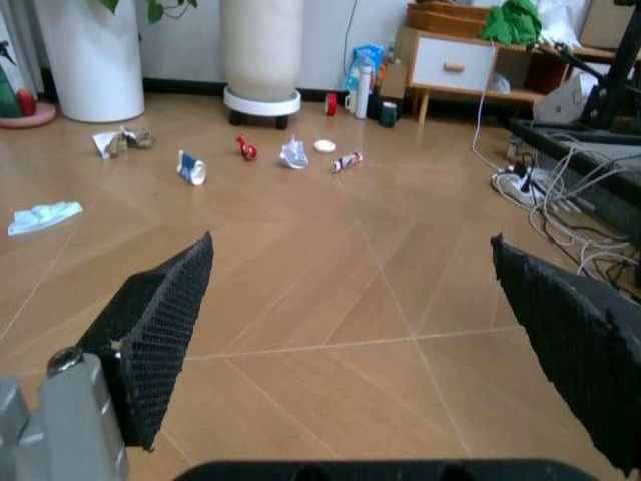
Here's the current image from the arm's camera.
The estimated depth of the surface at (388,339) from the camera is 69.0 centimeters.
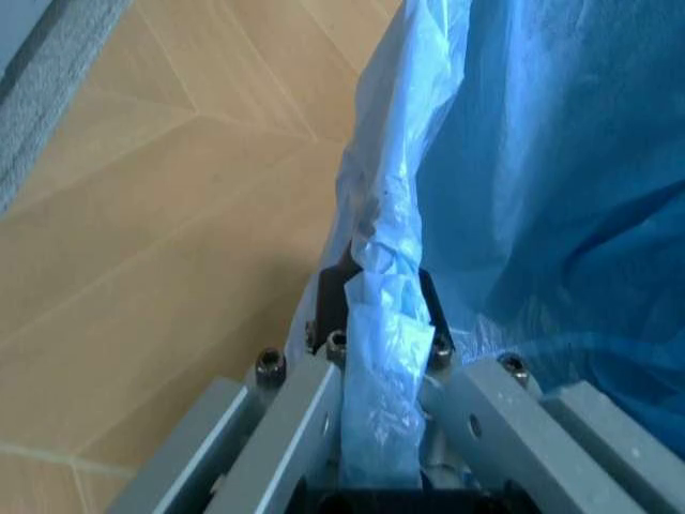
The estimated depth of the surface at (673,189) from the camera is 17.0 centimeters.
